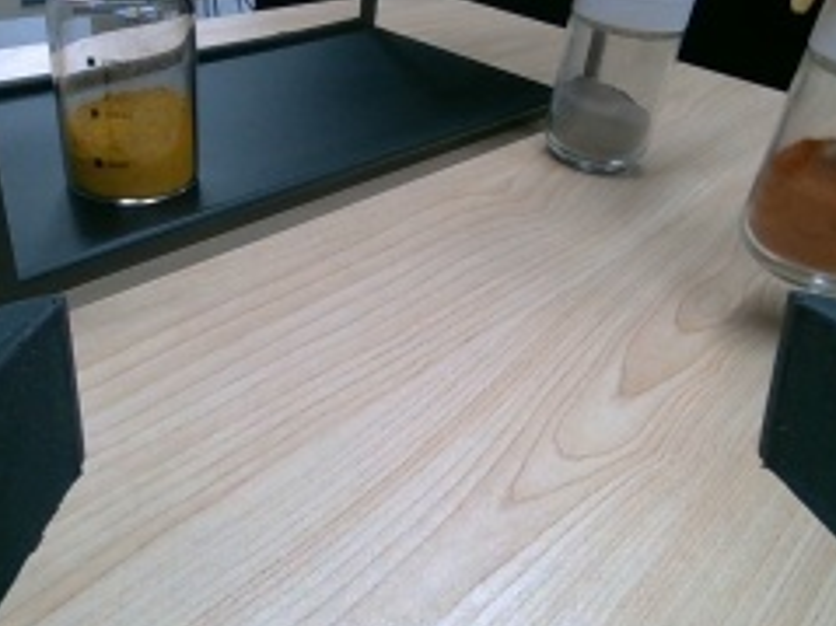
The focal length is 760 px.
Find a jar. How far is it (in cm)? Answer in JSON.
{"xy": [120, 8], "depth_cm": 28.6}
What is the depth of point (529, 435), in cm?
24.4
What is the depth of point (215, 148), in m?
0.39
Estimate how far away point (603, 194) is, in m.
0.41
